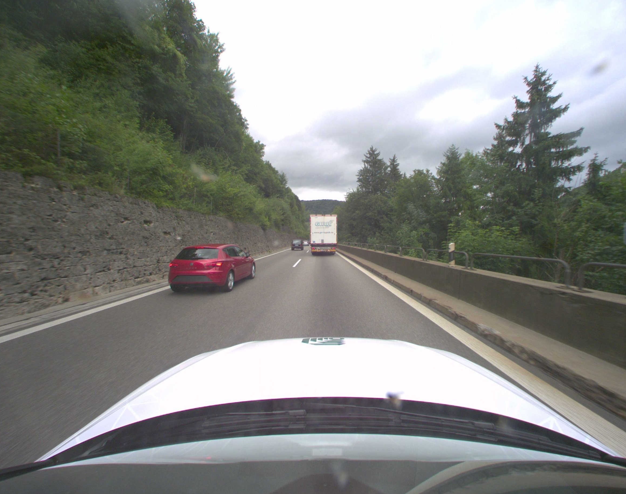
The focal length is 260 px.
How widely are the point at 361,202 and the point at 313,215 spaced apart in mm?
27004

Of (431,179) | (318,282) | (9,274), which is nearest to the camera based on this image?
(9,274)

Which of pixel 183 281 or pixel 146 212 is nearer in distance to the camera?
pixel 183 281

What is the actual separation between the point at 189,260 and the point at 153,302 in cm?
135

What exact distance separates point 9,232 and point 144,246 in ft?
13.4

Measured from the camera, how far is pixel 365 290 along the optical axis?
25.2 feet

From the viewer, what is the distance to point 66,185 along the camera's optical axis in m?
7.15

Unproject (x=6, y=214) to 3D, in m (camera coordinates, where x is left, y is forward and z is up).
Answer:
(6.43, 5.63, 0.68)

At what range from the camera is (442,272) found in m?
6.92

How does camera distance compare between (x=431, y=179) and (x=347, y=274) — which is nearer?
(x=347, y=274)

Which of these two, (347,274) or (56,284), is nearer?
(56,284)

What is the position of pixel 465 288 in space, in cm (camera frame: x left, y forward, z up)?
(-342, 575, -91)

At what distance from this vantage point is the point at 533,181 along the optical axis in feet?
44.9

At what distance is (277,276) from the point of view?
433 inches

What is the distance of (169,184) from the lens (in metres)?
12.9

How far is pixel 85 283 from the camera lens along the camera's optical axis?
7.00 m

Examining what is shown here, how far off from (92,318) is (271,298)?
366 centimetres

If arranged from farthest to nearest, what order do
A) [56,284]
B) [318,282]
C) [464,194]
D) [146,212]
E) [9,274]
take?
[464,194]
[146,212]
[318,282]
[56,284]
[9,274]

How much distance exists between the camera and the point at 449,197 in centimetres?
2402

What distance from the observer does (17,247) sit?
5.68 m

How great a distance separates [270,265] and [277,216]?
2872cm

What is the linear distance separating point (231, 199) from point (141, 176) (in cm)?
1059

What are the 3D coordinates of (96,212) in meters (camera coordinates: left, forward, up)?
(6.48, 7.96, 1.05)
